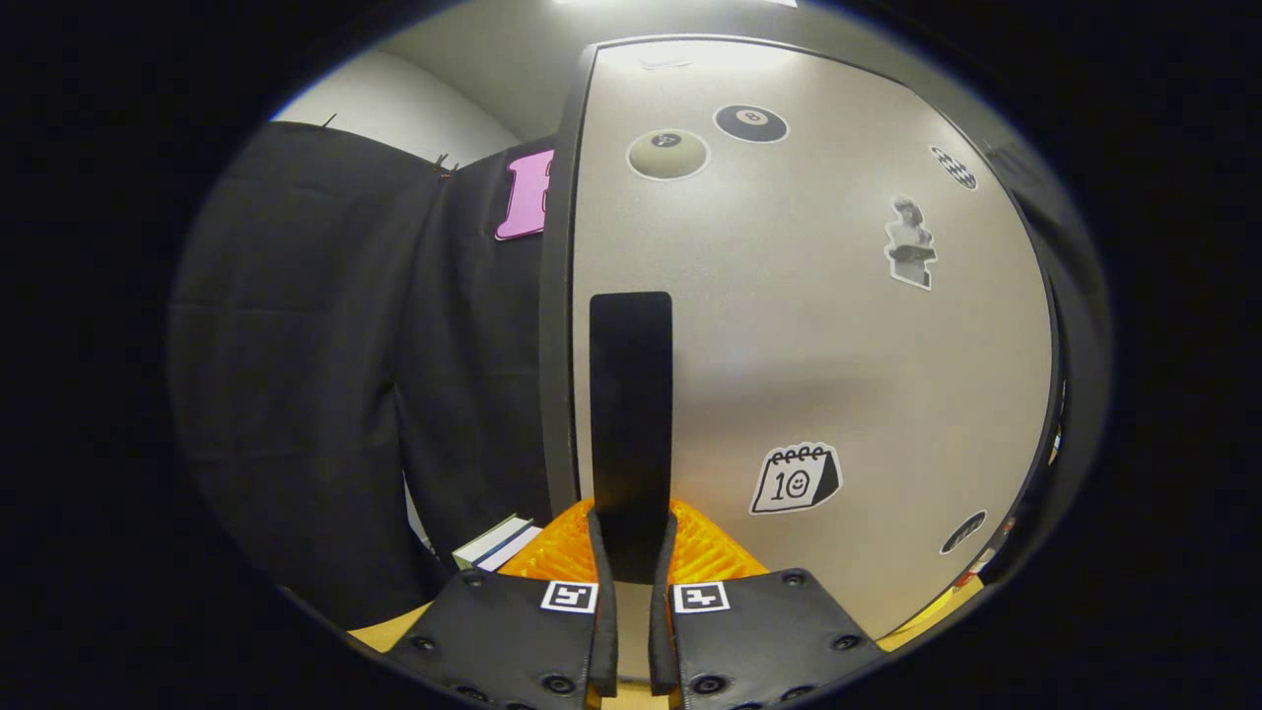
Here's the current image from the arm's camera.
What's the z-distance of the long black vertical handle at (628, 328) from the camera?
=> Depth: 11.0 cm.
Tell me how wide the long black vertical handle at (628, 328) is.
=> Maybe 2.8 cm.
